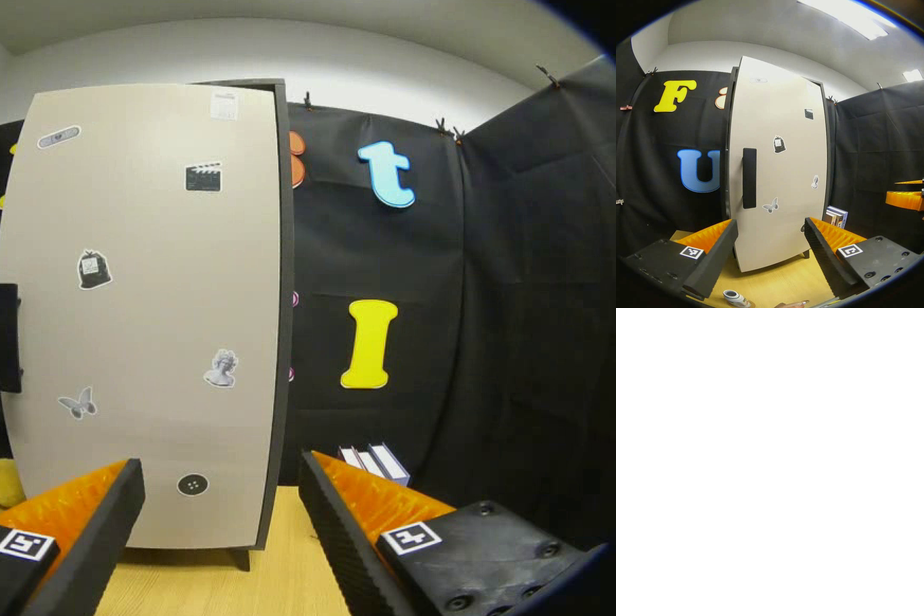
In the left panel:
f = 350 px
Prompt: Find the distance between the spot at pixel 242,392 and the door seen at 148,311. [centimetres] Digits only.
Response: 14.4

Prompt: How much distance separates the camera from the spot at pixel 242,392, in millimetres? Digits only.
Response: 357

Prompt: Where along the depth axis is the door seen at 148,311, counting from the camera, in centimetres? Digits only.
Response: 31.9

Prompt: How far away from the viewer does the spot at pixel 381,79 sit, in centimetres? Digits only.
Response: 107.4

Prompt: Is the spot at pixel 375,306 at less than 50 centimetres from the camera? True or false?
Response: False

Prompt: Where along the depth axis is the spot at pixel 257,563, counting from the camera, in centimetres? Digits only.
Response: 48.2

